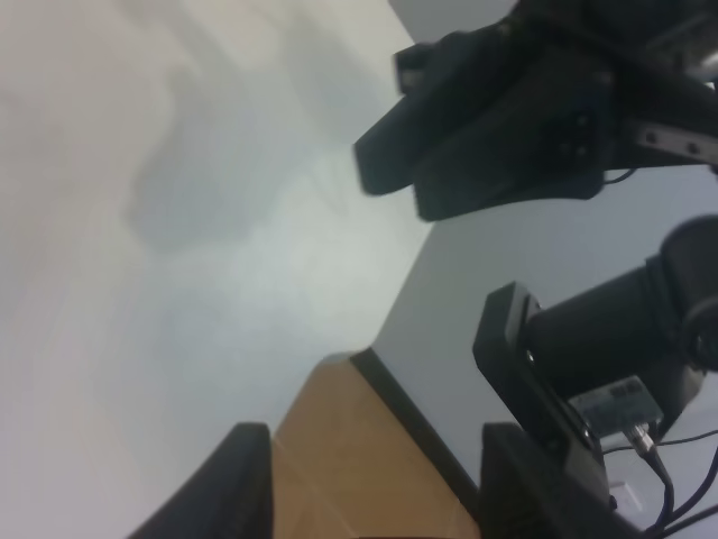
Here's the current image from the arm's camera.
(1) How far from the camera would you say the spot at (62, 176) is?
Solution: 26.7 cm.
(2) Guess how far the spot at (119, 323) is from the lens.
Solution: 26.3 cm.
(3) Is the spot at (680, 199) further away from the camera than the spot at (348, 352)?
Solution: Yep.
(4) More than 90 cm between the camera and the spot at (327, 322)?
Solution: Nope.
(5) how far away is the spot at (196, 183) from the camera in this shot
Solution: 32.7 cm.
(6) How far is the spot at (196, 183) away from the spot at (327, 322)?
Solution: 10.1 cm.
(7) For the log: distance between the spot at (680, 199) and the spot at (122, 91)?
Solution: 119.2 cm.
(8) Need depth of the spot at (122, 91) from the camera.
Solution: 31.0 cm.
